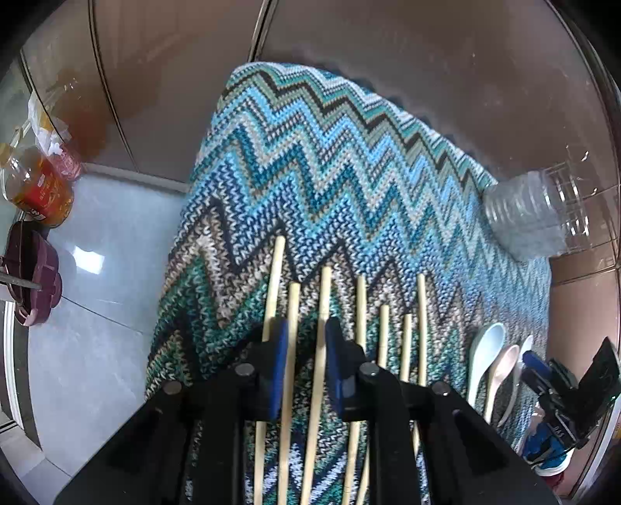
**Question:** For the spot at 172,315 and the spot at 126,386, which is farther from the camera?
**Answer:** The spot at 126,386

**Question:** how far is the spot at 309,248 from the spot at 197,196 in real life
**Answer:** 7.3 cm

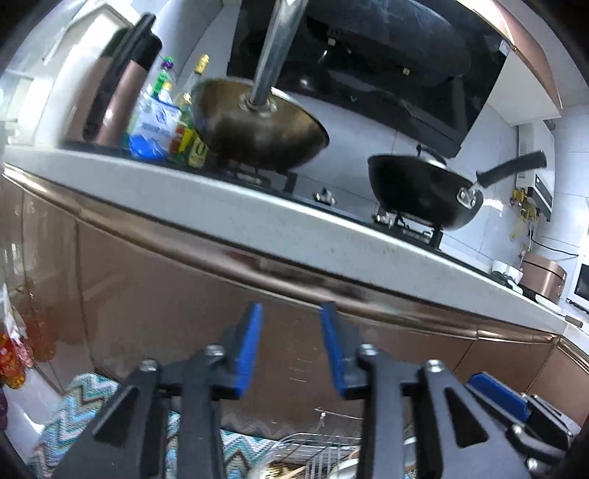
**Question:** For the spot at 342,250 and the spot at 300,441, which is farther from the camera?
**Answer:** The spot at 300,441

**Question:** how far is the spot at 231,382 from the spot at 300,441 in real life
**Answer:** 33.2 cm

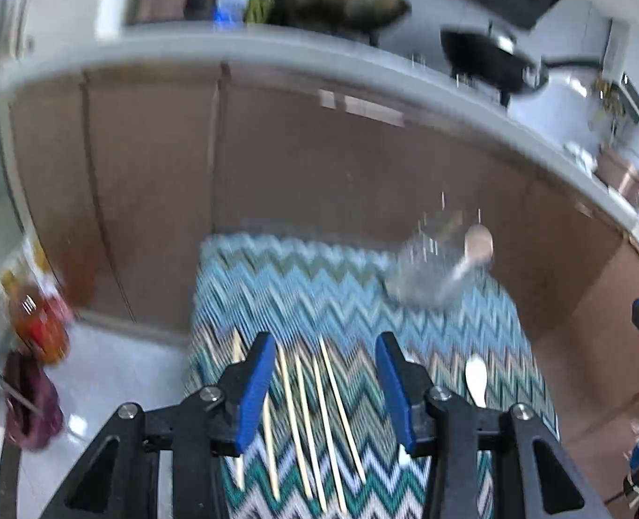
**Question:** For the spot at 134,142 and the spot at 345,473, which is farther from the camera?
**Answer:** The spot at 134,142

**Question:** how far is the spot at 134,142 from the spot at 400,462 in real life
**Answer:** 60.2 cm

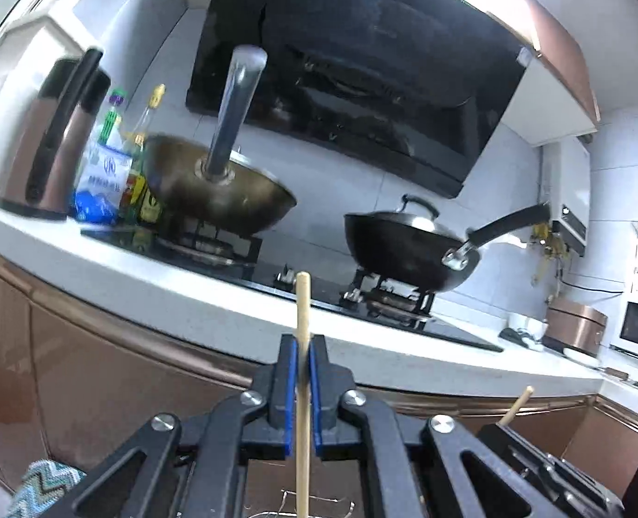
**Question:** For the spot at 100,430 and the spot at 339,84, which is farther from the camera?
**Answer:** The spot at 339,84

**Question:** how far is the spot at 164,100 from the spot at 293,358 in real life
**Answer:** 96.7 cm

